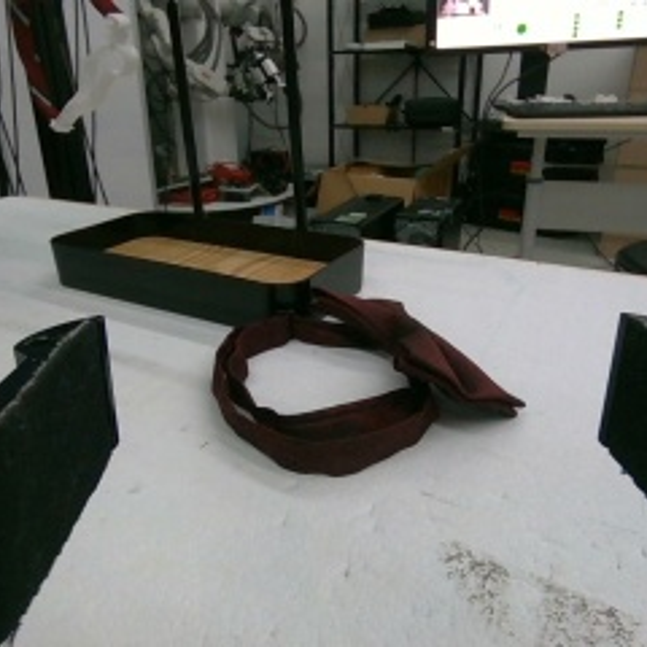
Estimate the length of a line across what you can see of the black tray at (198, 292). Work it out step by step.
Physical size ≈ 20.1 cm
Opposite edges: (51, 248), (356, 289)
Apparent size = sqrt((356 - 51)^2 + (289 - 248)^2) = 308 px
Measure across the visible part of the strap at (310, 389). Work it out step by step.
Physical size ≈ 9.5 cm
Opposite edges: (226, 420), (444, 342)
Apparent size = sqrt((444 - 226)^2 + (420 - 342)^2) = 232 px
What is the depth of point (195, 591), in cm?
16.3
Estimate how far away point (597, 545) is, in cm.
17.4
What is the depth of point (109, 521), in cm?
18.9
